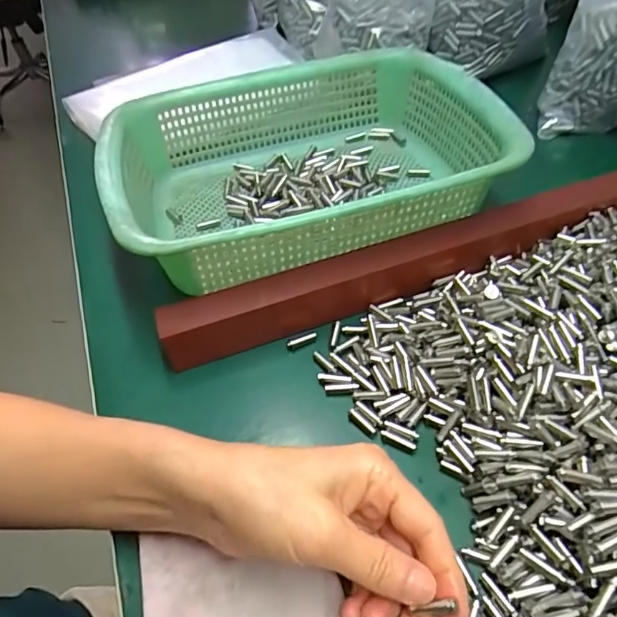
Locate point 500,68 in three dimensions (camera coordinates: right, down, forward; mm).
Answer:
(217, -271, 566)

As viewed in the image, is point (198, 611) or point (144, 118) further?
point (144, 118)

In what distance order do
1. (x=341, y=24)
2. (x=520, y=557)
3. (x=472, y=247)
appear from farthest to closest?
(x=341, y=24) > (x=472, y=247) > (x=520, y=557)

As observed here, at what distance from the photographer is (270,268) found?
13.65 inches

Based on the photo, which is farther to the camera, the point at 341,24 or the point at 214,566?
the point at 341,24

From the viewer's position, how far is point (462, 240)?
0.349 m

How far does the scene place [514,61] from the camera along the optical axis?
56.8cm

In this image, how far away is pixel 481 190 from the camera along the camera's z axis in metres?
0.358

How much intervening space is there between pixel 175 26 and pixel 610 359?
1.009 meters

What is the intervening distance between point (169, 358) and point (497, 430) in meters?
0.203

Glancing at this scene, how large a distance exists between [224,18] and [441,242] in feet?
2.843

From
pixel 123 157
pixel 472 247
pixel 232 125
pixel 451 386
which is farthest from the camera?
pixel 232 125

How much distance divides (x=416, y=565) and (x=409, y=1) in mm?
562

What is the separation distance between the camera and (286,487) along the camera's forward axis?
20.7 centimetres

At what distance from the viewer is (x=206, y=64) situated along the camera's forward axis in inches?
24.02

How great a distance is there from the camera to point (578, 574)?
223 mm

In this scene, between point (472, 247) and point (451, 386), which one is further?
point (472, 247)

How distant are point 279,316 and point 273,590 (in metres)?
0.160

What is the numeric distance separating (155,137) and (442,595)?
413mm

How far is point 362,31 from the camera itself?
51.8cm

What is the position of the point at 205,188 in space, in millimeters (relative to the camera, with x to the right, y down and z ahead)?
(-93, -109, 455)

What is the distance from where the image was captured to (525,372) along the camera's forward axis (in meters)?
0.276

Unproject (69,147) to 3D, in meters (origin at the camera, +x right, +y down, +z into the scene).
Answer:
(-0.252, -0.169, 0.527)
